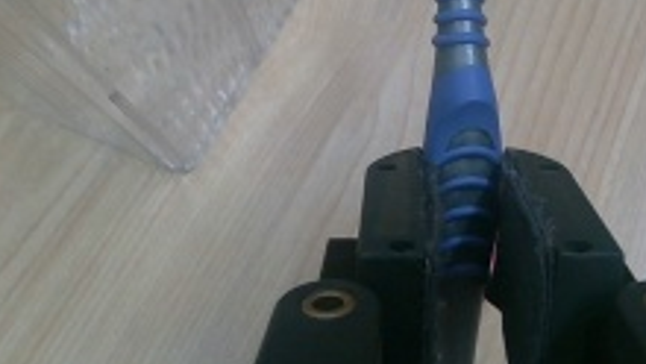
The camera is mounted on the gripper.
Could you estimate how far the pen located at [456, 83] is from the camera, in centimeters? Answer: 10.3 centimeters.
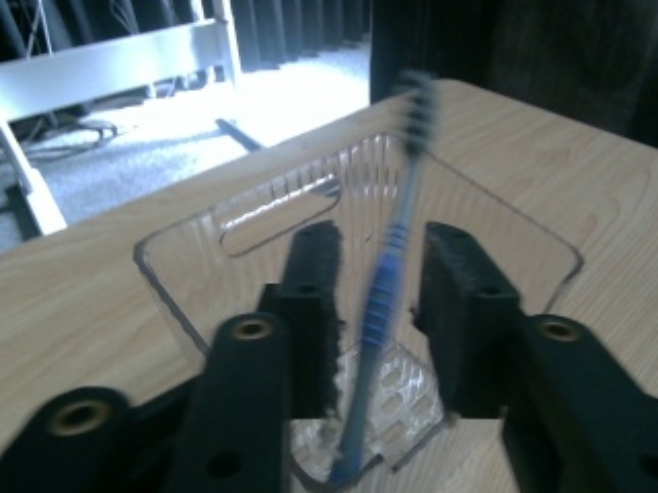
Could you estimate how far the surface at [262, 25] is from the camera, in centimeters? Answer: 211.0 centimeters.
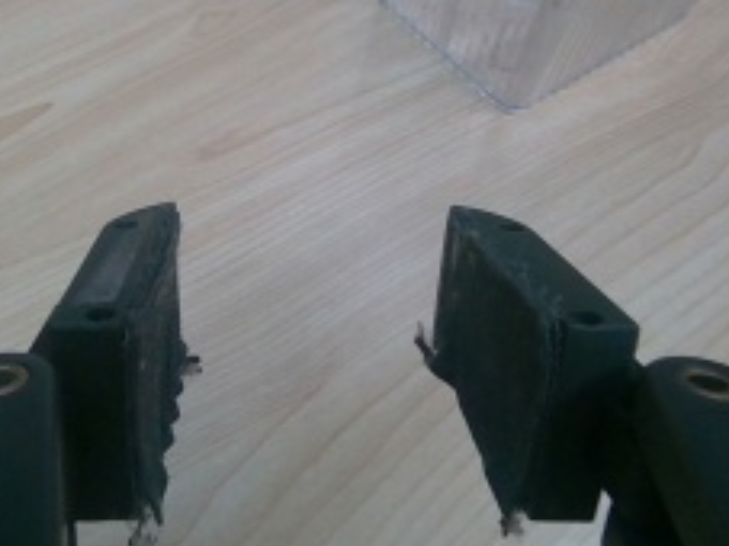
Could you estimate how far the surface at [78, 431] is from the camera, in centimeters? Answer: 7.4 centimeters.
